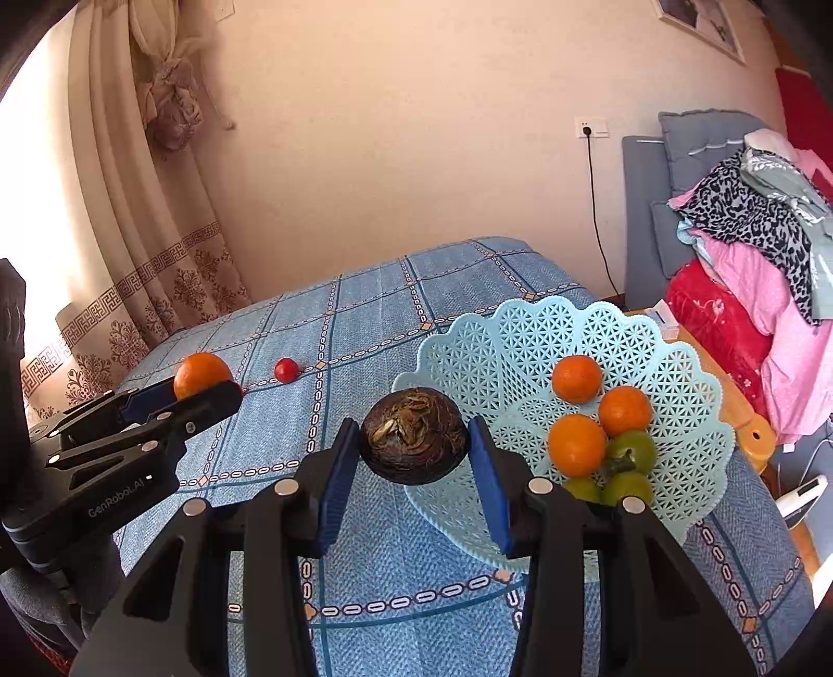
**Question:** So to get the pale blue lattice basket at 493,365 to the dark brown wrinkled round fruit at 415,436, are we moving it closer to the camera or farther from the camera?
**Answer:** closer

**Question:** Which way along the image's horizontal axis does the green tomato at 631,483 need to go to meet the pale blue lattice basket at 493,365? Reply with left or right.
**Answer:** left

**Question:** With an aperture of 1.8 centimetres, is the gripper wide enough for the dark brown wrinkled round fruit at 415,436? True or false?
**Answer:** false

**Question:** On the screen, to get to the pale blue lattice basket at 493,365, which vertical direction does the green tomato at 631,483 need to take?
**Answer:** up

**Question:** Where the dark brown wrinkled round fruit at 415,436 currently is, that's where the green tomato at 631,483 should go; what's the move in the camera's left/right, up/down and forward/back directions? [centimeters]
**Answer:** left 11.3 / up 4.0 / back 1.8

